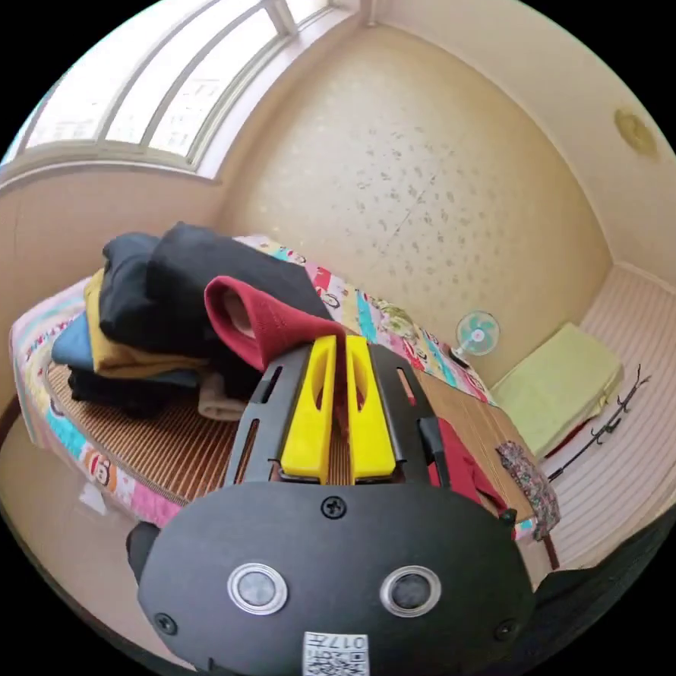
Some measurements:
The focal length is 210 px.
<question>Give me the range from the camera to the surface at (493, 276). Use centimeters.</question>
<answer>165</answer>
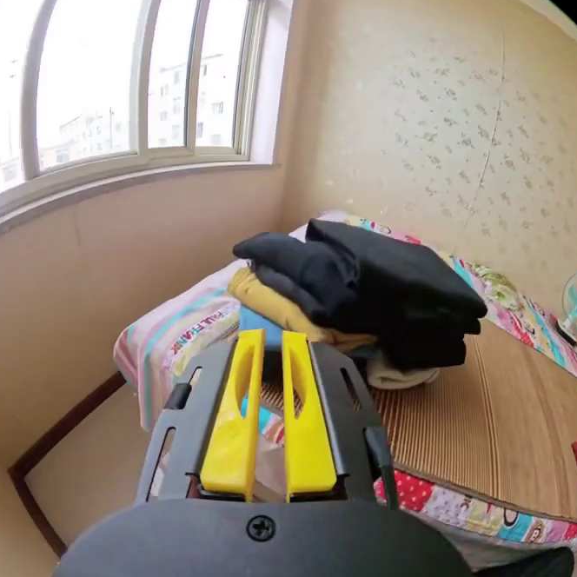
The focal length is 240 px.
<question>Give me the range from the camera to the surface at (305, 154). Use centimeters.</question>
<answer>187</answer>
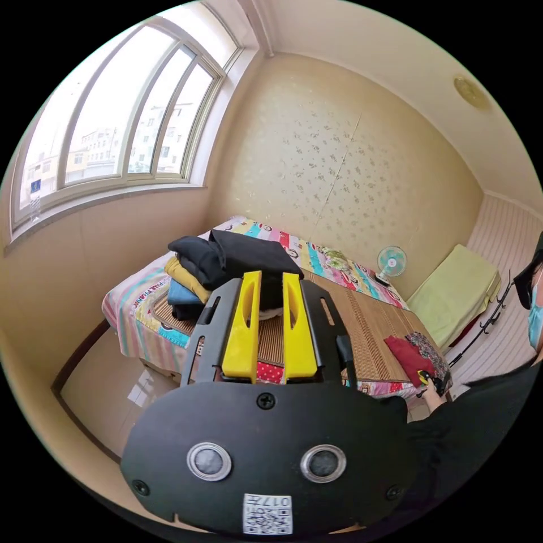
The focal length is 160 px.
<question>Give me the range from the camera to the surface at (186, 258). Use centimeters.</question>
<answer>60</answer>
